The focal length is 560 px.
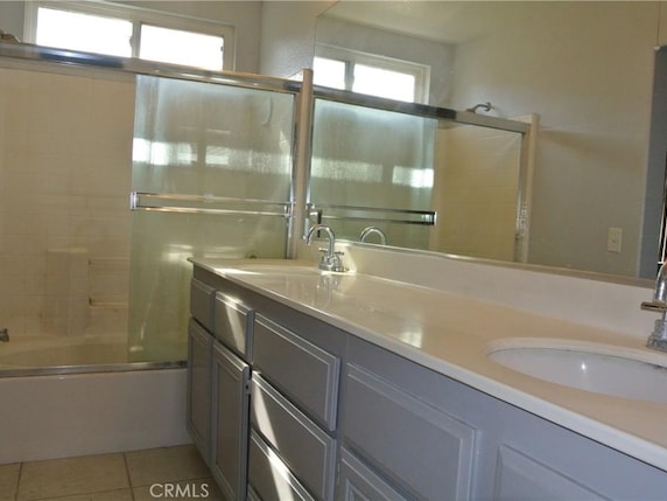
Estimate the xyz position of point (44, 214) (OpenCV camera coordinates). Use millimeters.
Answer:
(-1675, -210, 3297)

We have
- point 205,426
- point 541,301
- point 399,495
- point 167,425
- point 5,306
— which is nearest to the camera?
point 399,495

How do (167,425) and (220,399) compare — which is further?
(167,425)

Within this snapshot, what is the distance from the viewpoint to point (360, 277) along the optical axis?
2.15m

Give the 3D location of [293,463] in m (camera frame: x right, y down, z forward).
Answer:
(-0.10, 0.52, 1.38)

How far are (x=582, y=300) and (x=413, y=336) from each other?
0.50m

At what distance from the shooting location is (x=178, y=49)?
3.96m

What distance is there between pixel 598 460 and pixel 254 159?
234 cm

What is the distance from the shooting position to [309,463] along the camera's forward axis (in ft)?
4.21

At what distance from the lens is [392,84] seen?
240 centimetres

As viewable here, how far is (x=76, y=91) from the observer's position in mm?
3388

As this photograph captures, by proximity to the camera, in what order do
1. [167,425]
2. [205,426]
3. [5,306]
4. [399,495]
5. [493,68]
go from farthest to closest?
[5,306]
[167,425]
[205,426]
[493,68]
[399,495]

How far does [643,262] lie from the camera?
3.98 ft

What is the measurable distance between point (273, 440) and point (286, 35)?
8.90ft

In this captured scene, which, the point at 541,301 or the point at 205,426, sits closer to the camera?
the point at 541,301

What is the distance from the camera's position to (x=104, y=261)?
3.40 meters

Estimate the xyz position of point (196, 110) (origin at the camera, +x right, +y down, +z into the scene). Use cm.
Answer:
(-64, -65, 263)

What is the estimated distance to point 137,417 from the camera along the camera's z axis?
8.36ft

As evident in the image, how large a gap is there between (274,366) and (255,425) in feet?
0.81

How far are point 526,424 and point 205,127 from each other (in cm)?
225

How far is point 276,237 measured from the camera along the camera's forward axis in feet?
9.22

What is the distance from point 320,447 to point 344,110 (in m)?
1.83

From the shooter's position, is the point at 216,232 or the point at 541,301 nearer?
the point at 541,301
